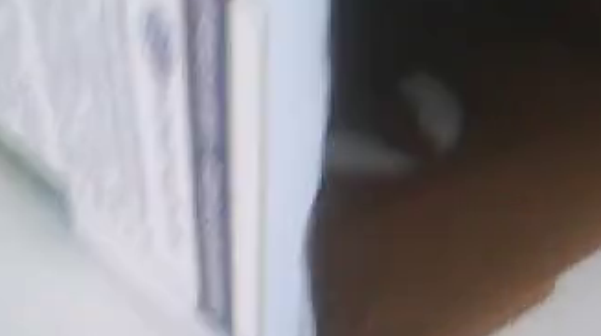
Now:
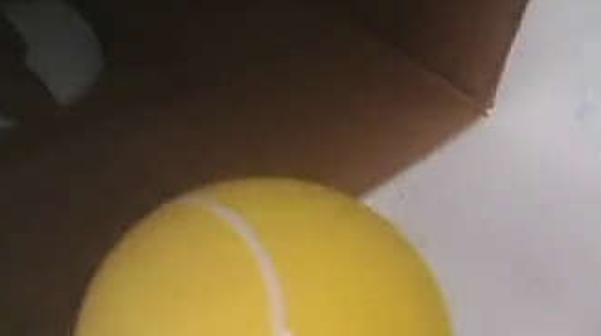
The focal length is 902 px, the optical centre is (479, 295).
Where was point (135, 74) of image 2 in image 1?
[490, 132]
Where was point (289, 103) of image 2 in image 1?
[593, 153]
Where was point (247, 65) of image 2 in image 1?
[562, 122]
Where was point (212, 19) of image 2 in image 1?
[535, 86]
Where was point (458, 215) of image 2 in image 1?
out of view
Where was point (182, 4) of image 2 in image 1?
[514, 75]
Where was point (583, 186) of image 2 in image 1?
out of view
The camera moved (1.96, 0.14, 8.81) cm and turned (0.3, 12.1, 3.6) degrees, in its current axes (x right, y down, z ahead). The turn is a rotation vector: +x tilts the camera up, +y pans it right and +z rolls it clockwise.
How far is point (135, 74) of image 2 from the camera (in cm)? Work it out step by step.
In image 1: (490, 132)
Lens distortion: small
Corrected for the turn = (490, 132) rotated by (-0.3, -12.1, -3.6) degrees = (287, 139)
Parallax in x = 287 - 135 = 152 px
Pixels from centre = 287 - 479 = -192 px
Depth = (focal length · move right - pixels from centre · move ahead) / parallax = (902 · 1.96 - (-192) · 8.81) / 152 = (1767.92 - (-1691.52)) / 152 = 3459.44 / 152 = 22.8 cm
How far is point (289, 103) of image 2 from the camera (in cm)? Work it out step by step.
In image 1: (593, 153)
Lens distortion: small
Corrected for the turn = (593, 153) rotated by (-0.3, -12.1, -3.6) degrees = (393, 157)
Parallax in x = 393 - 289 = 104 px
Pixels from centre = 393 - 479 = -86 px
Depth = (focal length · move right - pixels from centre · move ahead) / parallax = (902 · 1.96 - (-86) · 8.81) / 104 = (1767.92 - (-757.66)) / 104 = 2525.58 / 104 = 24.3 cm
